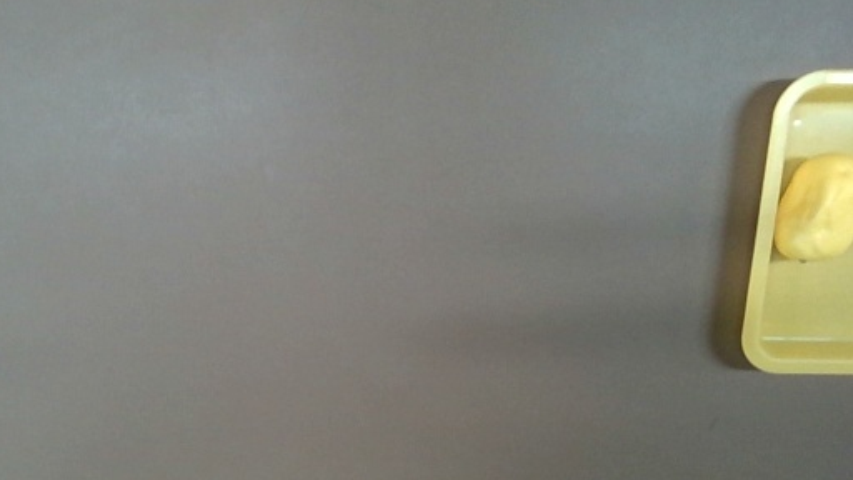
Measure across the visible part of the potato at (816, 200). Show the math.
Actual size ≈ 8.8 cm
Edges: (816, 157), (816, 260)
Size in pixels = 260 - 157 = 103 px
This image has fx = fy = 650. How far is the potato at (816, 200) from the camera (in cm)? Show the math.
Distance from the camera = focal length × actual size / size in pixels = 650 × 8.8 / 103 = 55.5 cm
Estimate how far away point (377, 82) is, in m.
0.576
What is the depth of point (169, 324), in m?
0.641
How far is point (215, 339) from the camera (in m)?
0.640
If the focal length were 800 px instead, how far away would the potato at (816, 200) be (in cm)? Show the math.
Distance from the camera = focal length × actual size / size in pixels = 800 × 8.8 / 103 = 68.3 cm
